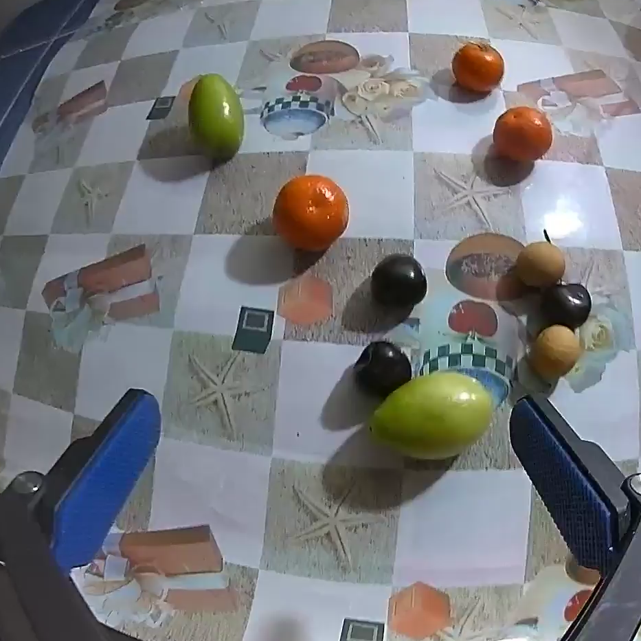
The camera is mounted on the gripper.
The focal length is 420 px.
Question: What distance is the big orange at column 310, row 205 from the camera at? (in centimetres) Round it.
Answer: 21 centimetres

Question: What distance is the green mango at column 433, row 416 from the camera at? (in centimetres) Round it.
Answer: 17 centimetres

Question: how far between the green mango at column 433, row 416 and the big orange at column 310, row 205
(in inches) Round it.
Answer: 5 inches

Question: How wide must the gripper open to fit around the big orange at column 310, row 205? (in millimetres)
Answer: 40 millimetres

